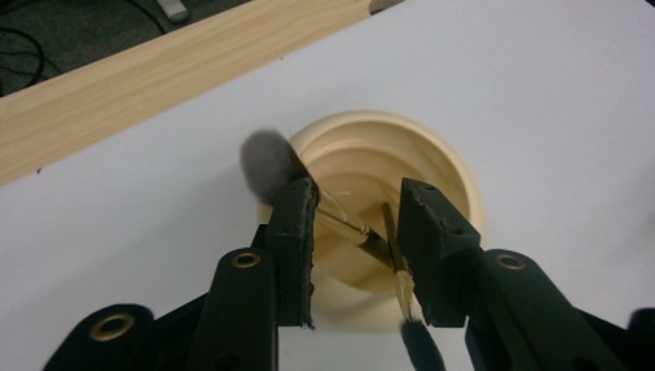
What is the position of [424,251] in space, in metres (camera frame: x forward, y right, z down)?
(0.085, 0.025, 0.017)

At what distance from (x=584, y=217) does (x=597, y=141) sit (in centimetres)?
7.7

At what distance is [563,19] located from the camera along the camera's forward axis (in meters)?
0.342

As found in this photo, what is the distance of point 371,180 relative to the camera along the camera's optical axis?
0.208 m

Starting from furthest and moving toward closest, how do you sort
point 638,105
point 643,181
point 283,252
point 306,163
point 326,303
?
point 638,105 → point 643,181 → point 306,163 → point 326,303 → point 283,252

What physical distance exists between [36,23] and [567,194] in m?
1.502

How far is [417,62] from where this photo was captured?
30.2 cm

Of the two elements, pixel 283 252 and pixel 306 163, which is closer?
pixel 283 252

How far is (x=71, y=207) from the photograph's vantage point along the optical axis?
225mm

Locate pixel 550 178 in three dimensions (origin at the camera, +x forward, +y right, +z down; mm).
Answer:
(266, 180, -5)

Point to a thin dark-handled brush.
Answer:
[394, 255]

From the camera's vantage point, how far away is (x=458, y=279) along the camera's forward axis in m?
0.077

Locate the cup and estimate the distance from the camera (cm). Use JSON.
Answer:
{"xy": [454, 186], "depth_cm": 15.0}

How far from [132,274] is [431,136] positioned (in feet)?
0.652

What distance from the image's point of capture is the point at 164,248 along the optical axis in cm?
22.0

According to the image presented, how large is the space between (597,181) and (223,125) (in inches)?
11.91

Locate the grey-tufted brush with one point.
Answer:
(266, 161)

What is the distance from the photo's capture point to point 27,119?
0.272 m

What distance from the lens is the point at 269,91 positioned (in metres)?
0.276

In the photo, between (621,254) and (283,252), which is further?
(621,254)
